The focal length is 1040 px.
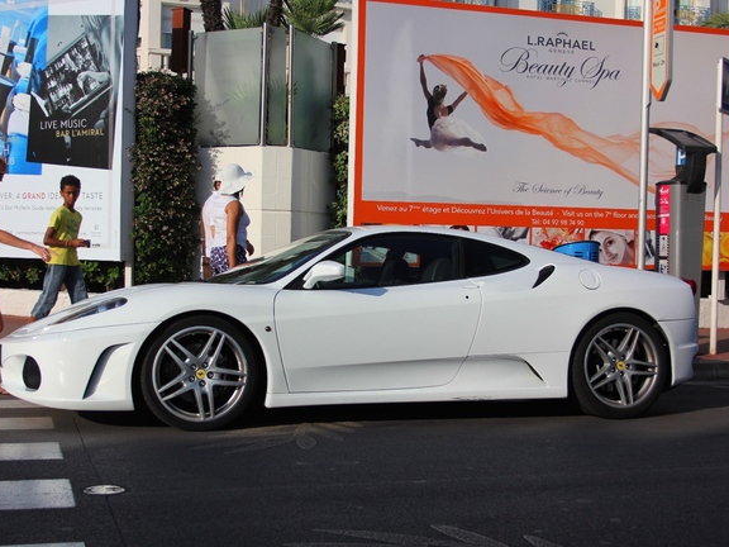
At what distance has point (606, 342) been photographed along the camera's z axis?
23.5 feet

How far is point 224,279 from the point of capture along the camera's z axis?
713 centimetres

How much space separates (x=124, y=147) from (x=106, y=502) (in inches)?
362

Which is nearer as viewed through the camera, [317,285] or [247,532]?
[247,532]

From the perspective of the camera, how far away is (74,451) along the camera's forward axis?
594 cm

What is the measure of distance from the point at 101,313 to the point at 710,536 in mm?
3724

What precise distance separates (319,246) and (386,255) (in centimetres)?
47

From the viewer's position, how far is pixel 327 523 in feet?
15.1

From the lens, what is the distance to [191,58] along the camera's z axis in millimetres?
14467

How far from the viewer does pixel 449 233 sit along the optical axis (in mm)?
7218

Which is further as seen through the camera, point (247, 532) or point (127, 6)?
point (127, 6)

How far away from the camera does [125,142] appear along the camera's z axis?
44.2ft

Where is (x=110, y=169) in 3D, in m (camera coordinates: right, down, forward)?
(-3.28, -1.35, 13.44)

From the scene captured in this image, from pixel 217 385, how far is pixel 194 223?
25.7 ft

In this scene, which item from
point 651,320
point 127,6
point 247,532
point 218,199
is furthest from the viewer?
point 127,6

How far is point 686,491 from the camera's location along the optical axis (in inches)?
208

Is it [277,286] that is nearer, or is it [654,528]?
[654,528]

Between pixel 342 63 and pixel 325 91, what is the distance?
61 centimetres

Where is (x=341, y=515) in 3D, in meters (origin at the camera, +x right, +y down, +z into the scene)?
(-0.11, 1.10, 4.72)

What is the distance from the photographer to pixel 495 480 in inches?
214

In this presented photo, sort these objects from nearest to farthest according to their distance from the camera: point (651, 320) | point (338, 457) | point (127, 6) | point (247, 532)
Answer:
point (247, 532)
point (338, 457)
point (651, 320)
point (127, 6)

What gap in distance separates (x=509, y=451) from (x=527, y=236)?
766 cm

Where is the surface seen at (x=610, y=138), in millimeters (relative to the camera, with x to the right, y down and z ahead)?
(3233, -1771, 13731)
